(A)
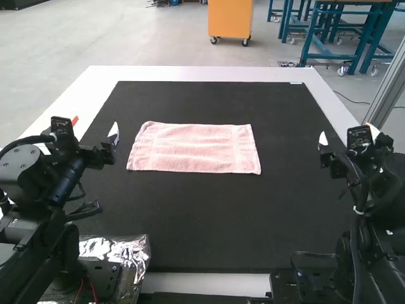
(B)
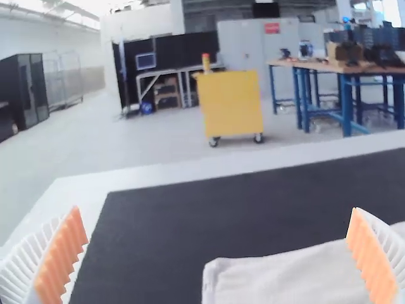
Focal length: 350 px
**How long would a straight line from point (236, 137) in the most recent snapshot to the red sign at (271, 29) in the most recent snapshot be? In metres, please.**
3.2 metres

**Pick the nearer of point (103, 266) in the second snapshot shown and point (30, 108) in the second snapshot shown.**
point (103, 266) in the second snapshot shown

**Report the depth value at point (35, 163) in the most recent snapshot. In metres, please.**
4.0 metres

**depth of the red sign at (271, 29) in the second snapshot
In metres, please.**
6.3 metres

